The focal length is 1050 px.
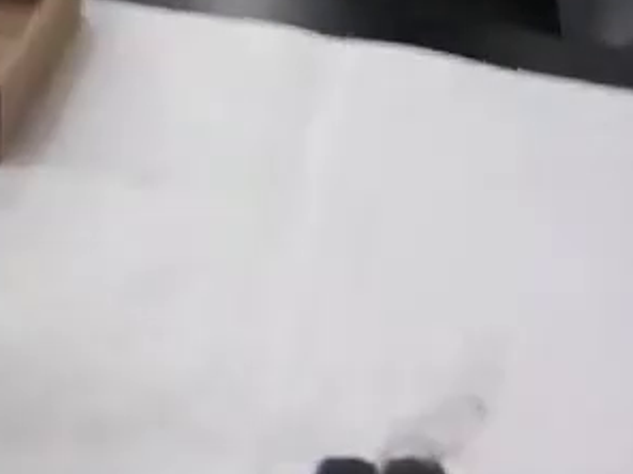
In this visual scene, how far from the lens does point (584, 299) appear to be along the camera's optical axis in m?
0.440

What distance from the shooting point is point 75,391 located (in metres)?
0.360

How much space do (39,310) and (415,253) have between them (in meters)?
0.157

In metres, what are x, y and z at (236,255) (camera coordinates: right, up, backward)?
(-0.033, -0.007, -0.431)

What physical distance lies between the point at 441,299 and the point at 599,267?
83 mm

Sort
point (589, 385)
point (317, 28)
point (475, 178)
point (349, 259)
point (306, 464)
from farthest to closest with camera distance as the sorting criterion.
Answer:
point (317, 28) > point (475, 178) > point (349, 259) > point (589, 385) > point (306, 464)

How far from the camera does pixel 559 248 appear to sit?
467mm

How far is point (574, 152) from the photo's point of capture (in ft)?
1.758

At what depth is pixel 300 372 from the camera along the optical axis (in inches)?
15.04

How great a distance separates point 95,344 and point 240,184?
0.120 metres

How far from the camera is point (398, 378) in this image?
0.386m

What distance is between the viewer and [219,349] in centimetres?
38.5

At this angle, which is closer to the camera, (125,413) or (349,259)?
(125,413)

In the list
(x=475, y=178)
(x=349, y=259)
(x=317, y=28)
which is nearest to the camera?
(x=349, y=259)

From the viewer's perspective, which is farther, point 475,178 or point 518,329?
point 475,178

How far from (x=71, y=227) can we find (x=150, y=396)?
0.098 metres

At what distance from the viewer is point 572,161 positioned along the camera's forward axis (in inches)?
20.87

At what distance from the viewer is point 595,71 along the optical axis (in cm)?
61.7

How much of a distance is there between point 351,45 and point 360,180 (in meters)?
0.134

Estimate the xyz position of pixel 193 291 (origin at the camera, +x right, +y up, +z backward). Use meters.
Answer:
(-0.047, -0.021, -0.409)

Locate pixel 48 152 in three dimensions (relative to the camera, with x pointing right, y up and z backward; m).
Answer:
(-0.117, 0.037, -0.469)

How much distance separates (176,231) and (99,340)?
0.072 metres

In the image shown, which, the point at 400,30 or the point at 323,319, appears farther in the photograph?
the point at 400,30
